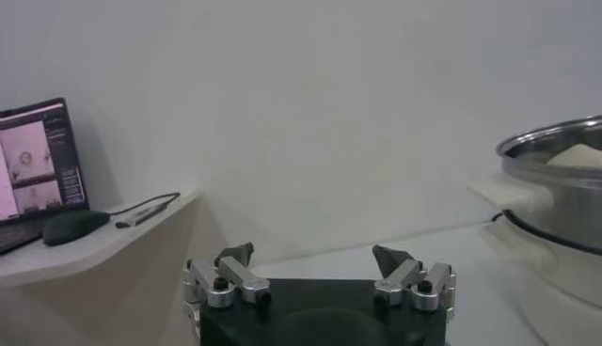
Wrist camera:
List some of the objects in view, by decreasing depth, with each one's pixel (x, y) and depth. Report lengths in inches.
1. black laptop: [40, 173]; 26.4 in
2. black computer mouse: [61, 228]; 18.9 in
3. white electric steamer pot: [547, 192]; 11.0 in

